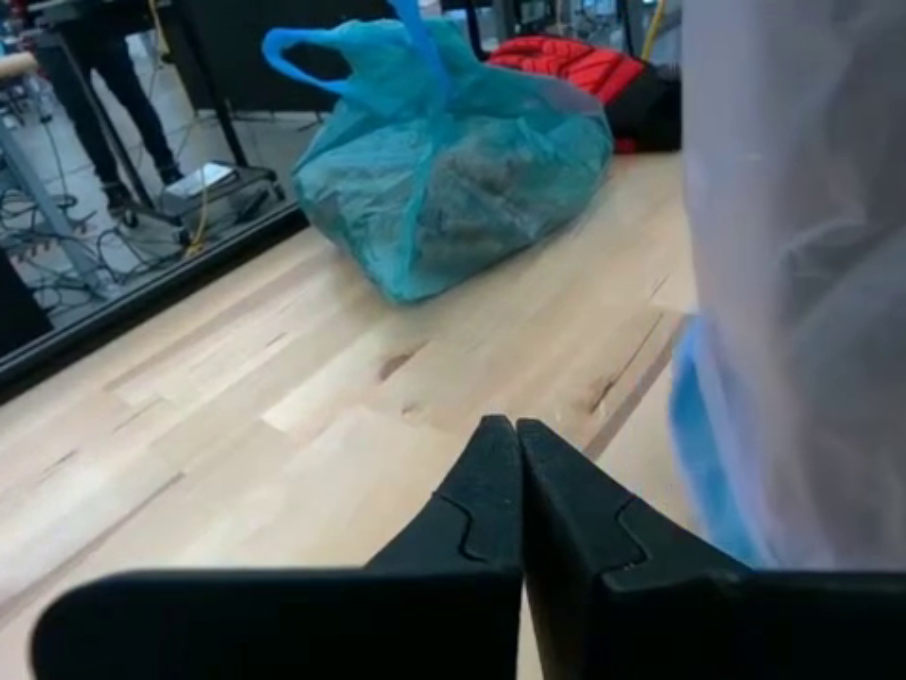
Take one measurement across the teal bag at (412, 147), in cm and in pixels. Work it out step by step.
Real size ≈ 24.6 cm
Endpoints: (293, 177), (598, 103)
Apparent size = √((598 - 293)² + (177 - 103)²) = 314 px
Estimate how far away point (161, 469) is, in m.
0.317
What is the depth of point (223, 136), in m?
3.288
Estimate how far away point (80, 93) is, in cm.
251.7
